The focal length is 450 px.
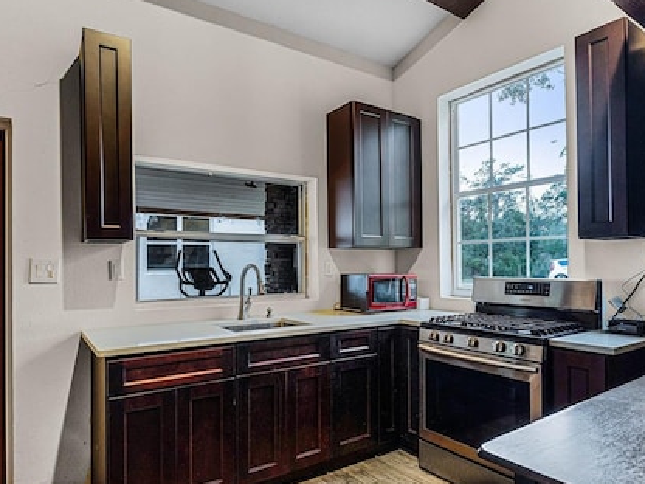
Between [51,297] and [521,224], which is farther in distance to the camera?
[521,224]

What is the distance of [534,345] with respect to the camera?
2184 mm

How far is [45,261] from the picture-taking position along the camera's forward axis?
92.4 inches

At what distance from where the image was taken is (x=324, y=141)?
3511 mm

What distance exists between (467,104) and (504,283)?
144 centimetres

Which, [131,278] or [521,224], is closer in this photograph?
[131,278]

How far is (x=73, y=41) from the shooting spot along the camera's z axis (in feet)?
8.23

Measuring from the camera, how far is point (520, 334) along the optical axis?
2237 millimetres

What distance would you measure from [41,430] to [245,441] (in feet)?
3.57

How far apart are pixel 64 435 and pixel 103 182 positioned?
4.53 ft

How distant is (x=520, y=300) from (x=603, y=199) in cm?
77

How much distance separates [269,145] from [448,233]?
5.02ft

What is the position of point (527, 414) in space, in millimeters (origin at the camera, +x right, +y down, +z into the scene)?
(979, 829, 2177)

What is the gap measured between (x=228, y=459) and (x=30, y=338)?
1208mm

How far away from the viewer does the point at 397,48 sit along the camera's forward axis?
376 cm

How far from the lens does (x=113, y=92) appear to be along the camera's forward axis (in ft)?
7.61

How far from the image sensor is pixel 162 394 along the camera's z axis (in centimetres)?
204

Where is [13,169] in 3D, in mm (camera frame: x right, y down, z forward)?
(-1599, -370, 2301)

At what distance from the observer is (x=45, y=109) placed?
7.87ft

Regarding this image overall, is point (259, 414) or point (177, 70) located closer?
point (259, 414)

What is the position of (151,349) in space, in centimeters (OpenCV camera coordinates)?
(-78, 49, 203)
